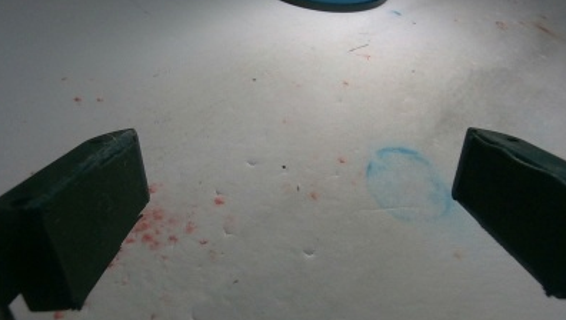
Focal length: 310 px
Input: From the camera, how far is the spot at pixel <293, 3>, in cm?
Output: around 29.3cm
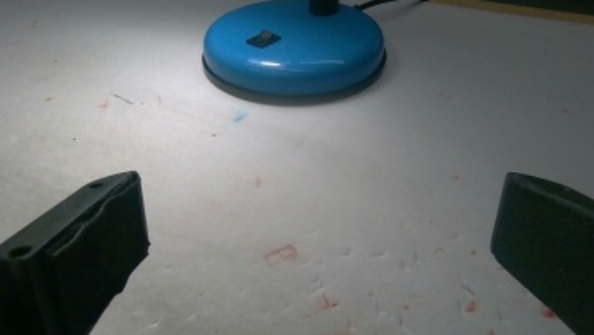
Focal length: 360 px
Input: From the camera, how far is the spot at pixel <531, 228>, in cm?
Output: around 7.8cm
